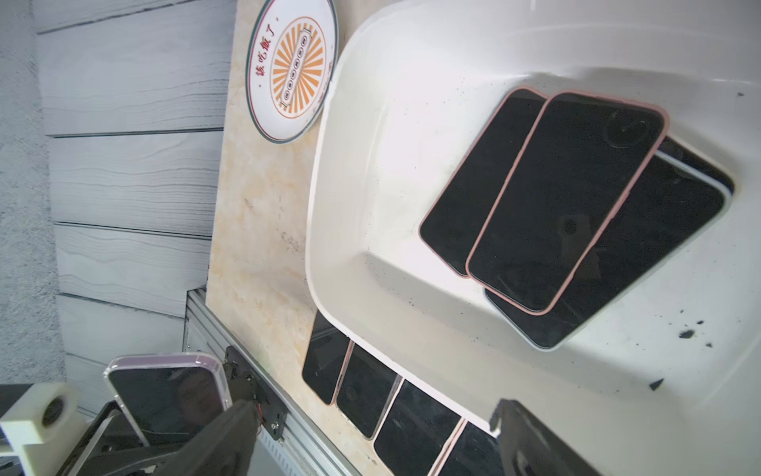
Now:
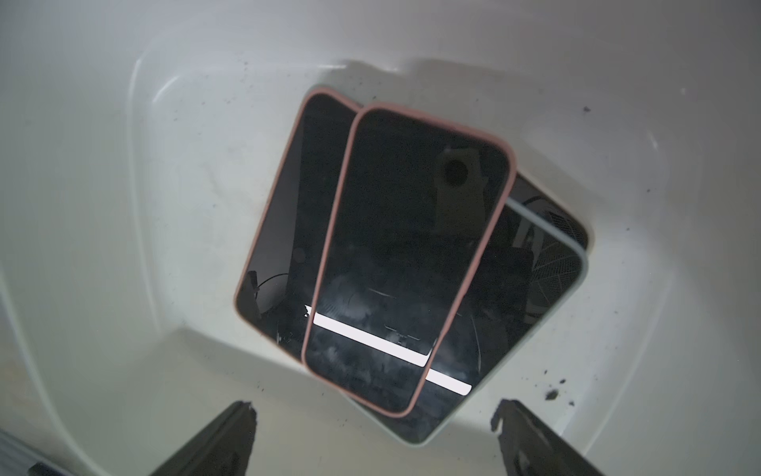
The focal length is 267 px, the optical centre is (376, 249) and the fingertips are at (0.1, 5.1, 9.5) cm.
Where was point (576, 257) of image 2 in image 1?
[719, 193]
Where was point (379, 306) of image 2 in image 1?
[538, 222]
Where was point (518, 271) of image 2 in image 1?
[662, 205]
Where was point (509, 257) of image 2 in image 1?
[659, 191]
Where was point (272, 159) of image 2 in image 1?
[466, 138]
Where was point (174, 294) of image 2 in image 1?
[368, 228]
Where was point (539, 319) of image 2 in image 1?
[680, 243]
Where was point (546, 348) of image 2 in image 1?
[684, 287]
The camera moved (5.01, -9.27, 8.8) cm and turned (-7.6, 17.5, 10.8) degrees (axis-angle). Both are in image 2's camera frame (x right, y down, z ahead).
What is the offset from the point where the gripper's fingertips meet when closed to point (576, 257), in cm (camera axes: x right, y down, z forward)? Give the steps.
In image 1: (719, 193)
Lens distortion: small
With the camera's turn undone = (719, 193) rotated by (7.6, -17.5, -10.8) degrees = (555, 131)
Shift in y = 131 - 257 = -126 px
Pixels from centre = 131 - 249 = -118 px
Depth = (focal length * move down - pixels from centre * move ahead) / shift = (267 * (-9.27) - (-118) * 8.8) / (-126) = (-2475.09 - (-1038.4)) / (-126) = -1436.69 / (-126) = 11.4 cm
Right of the camera = (x - centre x) * depth / focal length = (576 - 376) * 11.4 / 267 = 8.5 cm
Down from the camera = (y - centre y) * depth / focal length = (257 - 249) * 11.4 / 267 = 0.3 cm
From the fingertips = (right, down, depth) - fingertips = (8.5, 0.3, 11.4) - (0.1, 5.1, 9.5) = (8.4, -4.8, 1.9) cm
Between the fingers? no
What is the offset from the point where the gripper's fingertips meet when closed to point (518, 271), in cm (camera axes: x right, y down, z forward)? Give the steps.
In image 1: (662, 205)
Lens distortion: small
With the camera's turn undone = (662, 205) rotated by (7.6, -17.5, -10.8) degrees = (521, 144)
Shift in y = 144 - 271 = -127 px
Pixels from centre = 144 - 249 = -105 px
Depth = (focal length * move down - pixels from centre * move ahead) / shift = (267 * (-9.27) - (-105) * 8.8) / (-127) = (-2475.09 - (-924)) / (-127) = -1551.09 / (-127) = 12.2 cm
Right of the camera = (x - centre x) * depth / focal length = (518 - 376) * 12.2 / 267 = 6.5 cm
Down from the camera = (y - centre y) * depth / focal length = (271 - 249) * 12.2 / 267 = 1.0 cm
From the fingertips = (right, down, depth) - fingertips = (6.5, 1.0, 12.2) - (0.1, 5.1, 9.5) = (6.4, -4.1, 2.7) cm
Between the fingers? no
